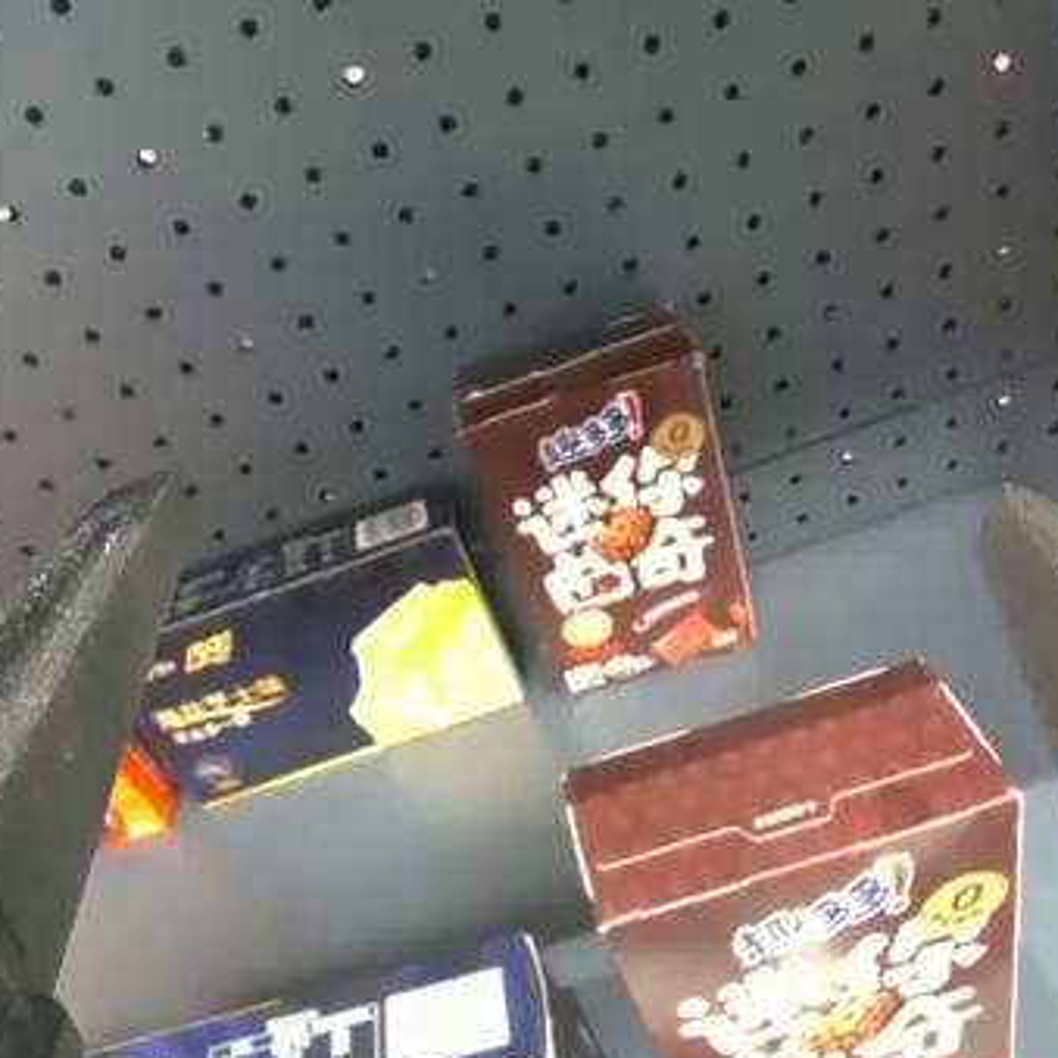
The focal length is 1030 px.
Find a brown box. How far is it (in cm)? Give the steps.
Position in the image: (797, 837)
Endpoints: (626, 975), (1019, 861)
Size in the image = √((1019 − 626)² + (975 − 861)²) = 409 px
True size ≈ 8.8 cm
Depth = focal length × true size ÷ size in the image = 1030 × 8.8 ÷ 409 = 22.2 cm
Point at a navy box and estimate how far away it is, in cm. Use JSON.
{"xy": [332, 653], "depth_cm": 43.4}
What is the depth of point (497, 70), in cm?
34.5
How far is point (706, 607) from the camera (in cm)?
44.0
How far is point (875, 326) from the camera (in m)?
0.427
